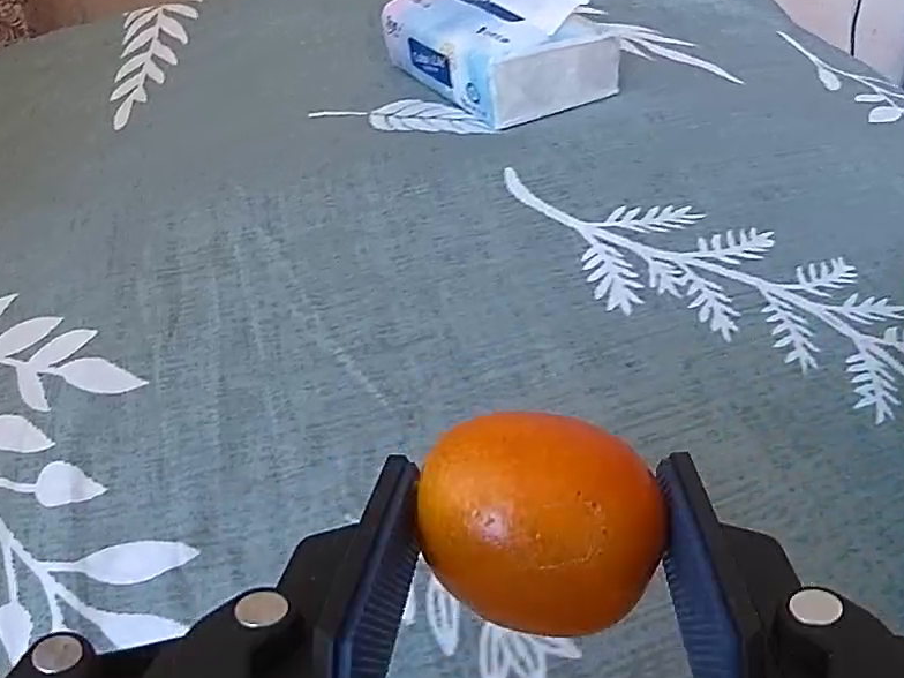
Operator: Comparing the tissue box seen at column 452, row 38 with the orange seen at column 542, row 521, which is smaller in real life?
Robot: orange
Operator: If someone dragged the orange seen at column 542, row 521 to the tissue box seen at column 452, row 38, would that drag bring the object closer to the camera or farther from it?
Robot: farther
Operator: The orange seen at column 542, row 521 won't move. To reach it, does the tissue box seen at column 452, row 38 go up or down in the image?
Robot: down
